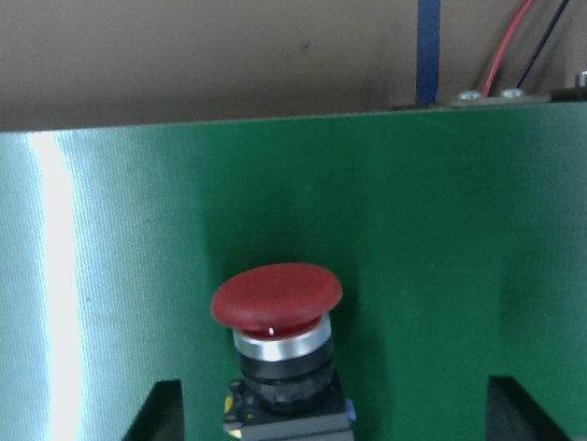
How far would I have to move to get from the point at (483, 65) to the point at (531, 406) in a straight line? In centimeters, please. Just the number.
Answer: 15.6
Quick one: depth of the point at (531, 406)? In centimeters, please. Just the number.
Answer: 12.5
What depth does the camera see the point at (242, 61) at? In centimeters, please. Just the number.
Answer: 22.2
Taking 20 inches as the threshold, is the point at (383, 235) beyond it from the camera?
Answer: no
